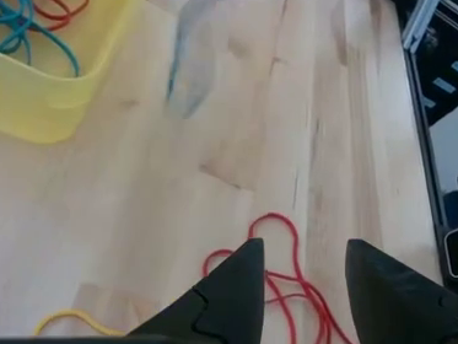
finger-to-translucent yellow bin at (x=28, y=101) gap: 16 centimetres.
